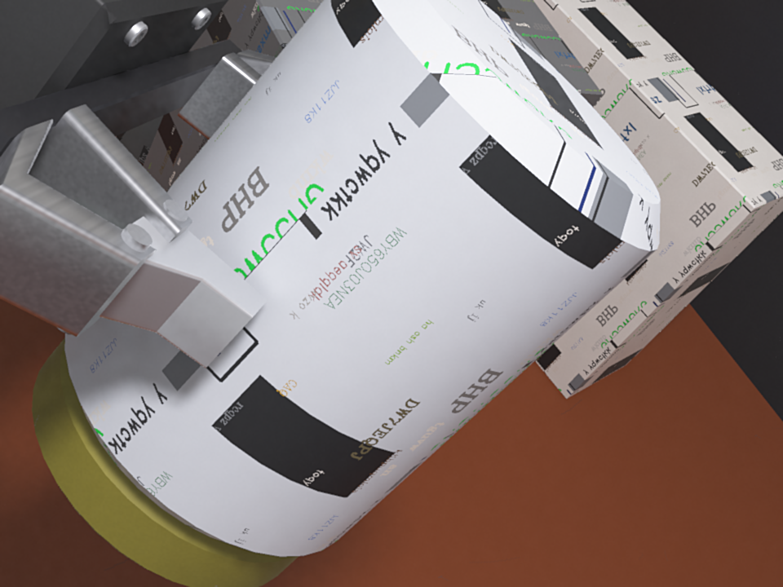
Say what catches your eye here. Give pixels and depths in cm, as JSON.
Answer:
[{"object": "jar", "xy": [373, 278], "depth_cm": 17.3}]

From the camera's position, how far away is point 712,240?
495mm

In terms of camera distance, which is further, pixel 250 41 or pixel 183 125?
pixel 183 125

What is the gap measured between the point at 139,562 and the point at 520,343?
3.48 inches

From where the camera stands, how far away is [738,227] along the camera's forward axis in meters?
0.49

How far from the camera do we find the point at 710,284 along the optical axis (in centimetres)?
86.9

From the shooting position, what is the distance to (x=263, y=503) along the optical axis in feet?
0.64

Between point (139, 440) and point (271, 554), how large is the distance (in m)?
0.04

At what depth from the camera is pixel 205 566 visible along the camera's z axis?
0.21 meters

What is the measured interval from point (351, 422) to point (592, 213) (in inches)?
2.25

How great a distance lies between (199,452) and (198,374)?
15mm

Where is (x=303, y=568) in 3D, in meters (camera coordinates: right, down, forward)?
(-0.037, 0.115, 0.435)

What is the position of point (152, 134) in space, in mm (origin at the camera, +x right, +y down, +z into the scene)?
(-121, -80, 525)

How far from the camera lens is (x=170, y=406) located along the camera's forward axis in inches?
7.48

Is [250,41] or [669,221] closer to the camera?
[250,41]

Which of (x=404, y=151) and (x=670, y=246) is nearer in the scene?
(x=404, y=151)

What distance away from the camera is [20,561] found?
38.3 centimetres

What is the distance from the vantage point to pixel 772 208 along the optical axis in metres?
0.51
